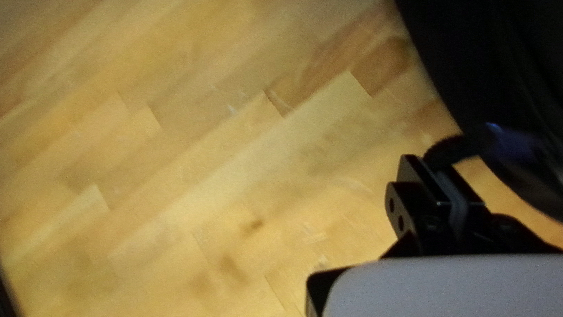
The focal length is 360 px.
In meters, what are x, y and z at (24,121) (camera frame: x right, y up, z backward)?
(-0.238, 0.034, -0.327)

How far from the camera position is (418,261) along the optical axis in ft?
0.27

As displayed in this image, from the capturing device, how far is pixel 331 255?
0.827ft

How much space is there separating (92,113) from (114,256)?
0.412 ft

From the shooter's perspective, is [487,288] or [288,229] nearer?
[487,288]

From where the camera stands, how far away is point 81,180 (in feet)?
1.00

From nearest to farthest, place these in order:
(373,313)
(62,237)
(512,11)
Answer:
(373,313)
(512,11)
(62,237)

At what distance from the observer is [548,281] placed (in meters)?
0.07

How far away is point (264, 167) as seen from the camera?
272mm

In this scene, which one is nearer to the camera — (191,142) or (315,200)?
(315,200)

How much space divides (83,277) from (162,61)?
7.52 inches

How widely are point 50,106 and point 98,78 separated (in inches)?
2.11

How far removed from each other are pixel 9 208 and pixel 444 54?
38.0 cm

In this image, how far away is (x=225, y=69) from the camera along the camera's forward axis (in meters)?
0.29

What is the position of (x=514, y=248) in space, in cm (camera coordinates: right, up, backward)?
(6.7, -2.6, -10.3)

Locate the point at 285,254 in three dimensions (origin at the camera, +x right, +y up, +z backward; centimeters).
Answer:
(0.3, -7.0, -25.9)

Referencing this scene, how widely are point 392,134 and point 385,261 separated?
187 millimetres

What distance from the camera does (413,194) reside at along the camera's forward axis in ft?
0.46

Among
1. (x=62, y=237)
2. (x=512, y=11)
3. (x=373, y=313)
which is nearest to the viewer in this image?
(x=373, y=313)

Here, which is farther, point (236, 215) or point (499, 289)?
point (236, 215)

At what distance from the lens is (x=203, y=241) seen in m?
0.27

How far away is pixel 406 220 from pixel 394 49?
17.4 centimetres

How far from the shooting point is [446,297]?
0.07 meters
